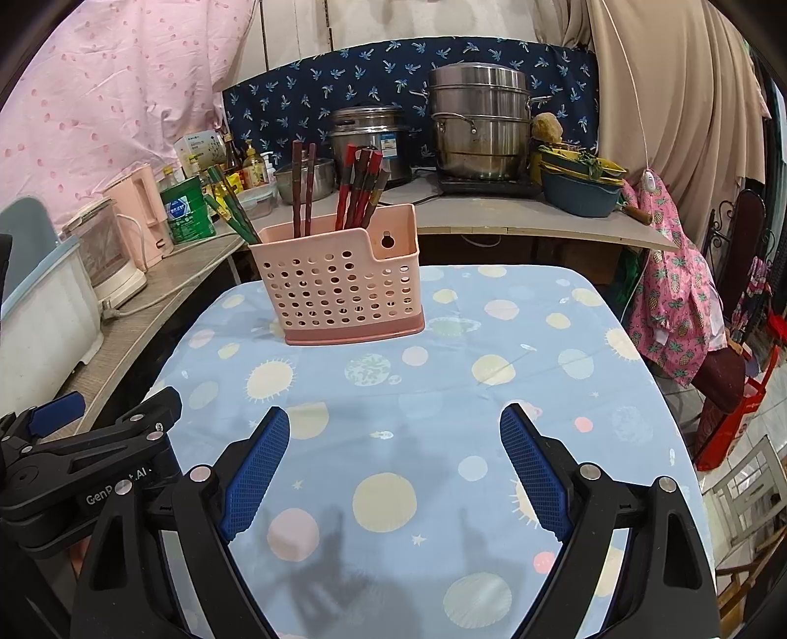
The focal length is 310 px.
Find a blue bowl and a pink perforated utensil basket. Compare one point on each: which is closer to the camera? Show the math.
Blue bowl: at (583, 198), depth ≈ 57.6 cm
Pink perforated utensil basket: at (337, 287), depth ≈ 33.3 cm
Depths: 33.3 < 57.6
Answer: pink perforated utensil basket
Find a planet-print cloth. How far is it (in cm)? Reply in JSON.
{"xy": [394, 524], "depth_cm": 20.5}
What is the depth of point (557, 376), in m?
0.298
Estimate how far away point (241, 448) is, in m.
0.082
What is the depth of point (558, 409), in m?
0.266
